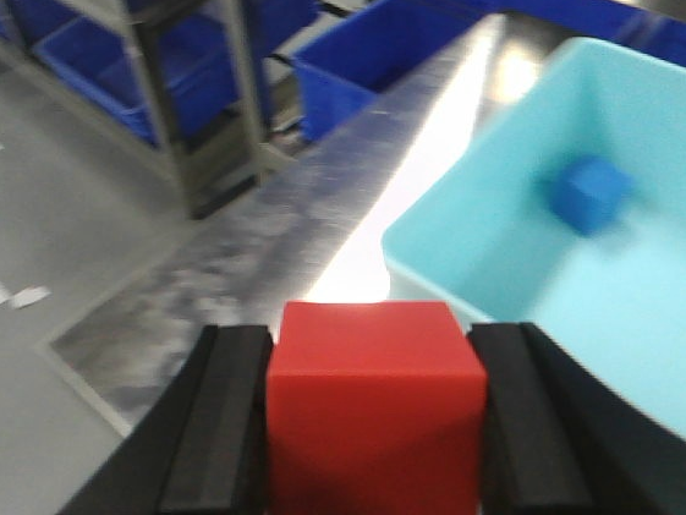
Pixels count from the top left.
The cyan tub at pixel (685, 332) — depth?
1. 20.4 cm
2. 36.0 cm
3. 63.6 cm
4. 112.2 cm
2
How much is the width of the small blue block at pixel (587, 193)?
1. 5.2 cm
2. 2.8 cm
1
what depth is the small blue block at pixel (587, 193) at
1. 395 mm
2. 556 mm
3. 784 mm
1
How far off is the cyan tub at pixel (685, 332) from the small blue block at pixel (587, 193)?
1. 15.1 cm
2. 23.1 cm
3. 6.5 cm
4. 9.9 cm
4
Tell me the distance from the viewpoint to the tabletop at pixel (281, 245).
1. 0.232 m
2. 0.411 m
2
